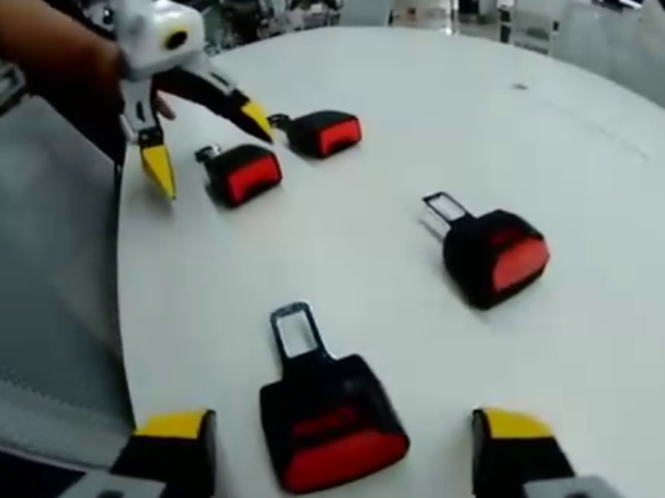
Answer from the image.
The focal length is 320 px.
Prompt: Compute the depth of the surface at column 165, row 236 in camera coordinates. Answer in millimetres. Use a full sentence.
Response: The z-distance from the camera to the surface at column 165, row 236 is 239 mm.

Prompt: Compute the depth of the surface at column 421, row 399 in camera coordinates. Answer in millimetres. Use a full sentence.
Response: The z-distance from the camera to the surface at column 421, row 399 is 125 mm.

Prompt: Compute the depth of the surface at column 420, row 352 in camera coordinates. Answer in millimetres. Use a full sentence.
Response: The z-distance from the camera to the surface at column 420, row 352 is 142 mm.

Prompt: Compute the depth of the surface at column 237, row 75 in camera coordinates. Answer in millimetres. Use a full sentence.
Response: The z-distance from the camera to the surface at column 237, row 75 is 716 mm.

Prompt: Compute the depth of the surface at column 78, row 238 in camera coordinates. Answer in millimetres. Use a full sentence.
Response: The z-distance from the camera to the surface at column 78, row 238 is 237 mm.

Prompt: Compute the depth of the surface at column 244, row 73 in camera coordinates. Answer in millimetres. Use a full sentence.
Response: The z-distance from the camera to the surface at column 244, row 73 is 714 mm.

